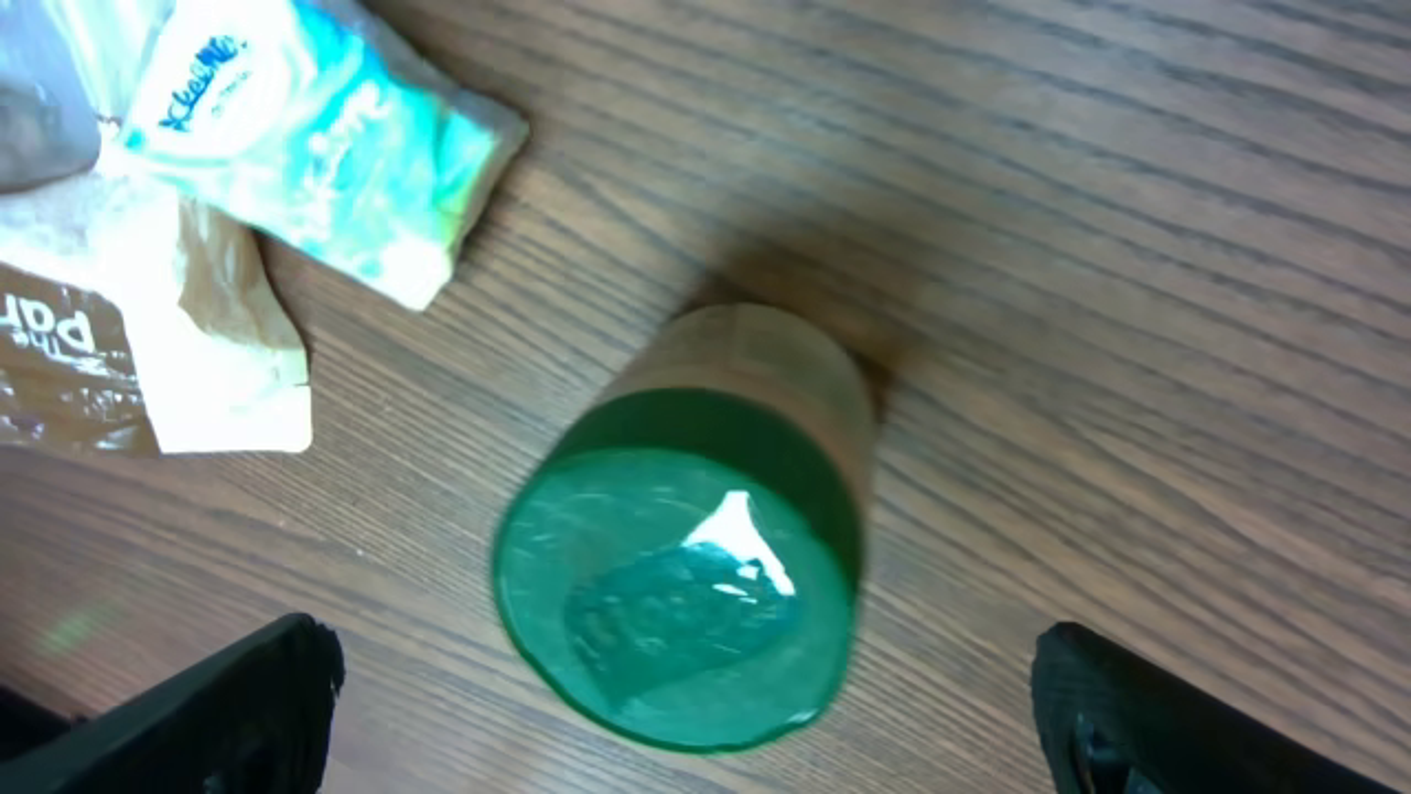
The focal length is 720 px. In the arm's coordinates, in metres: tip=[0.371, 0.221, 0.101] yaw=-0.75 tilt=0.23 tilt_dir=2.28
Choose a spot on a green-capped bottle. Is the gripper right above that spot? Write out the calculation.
Green-capped bottle: at (677, 548)
Spot straight below the gripper: (728, 564)
Gap right in the picture ≈ -0.008 m
Gap up in the picture ≈ 0.002 m
Picture right, in the arm's axes = (cos(yaw), sin(yaw)) = (cos(-0.75), sin(-0.75)) = (0.732, -0.682)
Picture up, in the arm's axes = (-sin(yaw), cos(yaw)) = (0.682, 0.732)
Move = gap right × picture right + gap up × picture up = -0.008 × (0.732, -0.682) + 0.002 × (0.682, 0.732) = (-0.004, 0.007) m
Goal = tip + move = (0.371, 0.221) + (-0.004, 0.007) = (0.367, 0.228) m
Length of the move = √((-0.004)² + 0.007²) = 0.008 m
Lined up (within 0.02 m)? 0.008 < 0.02, so yes
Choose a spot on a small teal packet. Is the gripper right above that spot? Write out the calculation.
Small teal packet: at (296, 120)
Spot straight below the gripper: (728, 564)
Gap right in the picture ≈ -0.106 m
Gap up in the picture ≈ 0.064 m
Picture right, in the arm's axes = (cos(yaw), sin(yaw)) = (cos(-0.75), sin(-0.75)) = (0.732, -0.682)
Picture up, in the arm's axes = (-sin(yaw), cos(yaw)) = (0.682, 0.732)
Move = gap right × picture right + gap up × picture up = -0.106 × (0.732, -0.682) + 0.064 × (0.682, 0.732) = (-0.034, 0.119) m
Goal = tip + move = (0.371, 0.221) + (-0.034, 0.119) = (0.337, 0.340) m
Length of the move = √((-0.034)² + 0.119²) = 0.124 m
Lined up (within 0.02 m)? 0.124 ≥ 0.02, so no
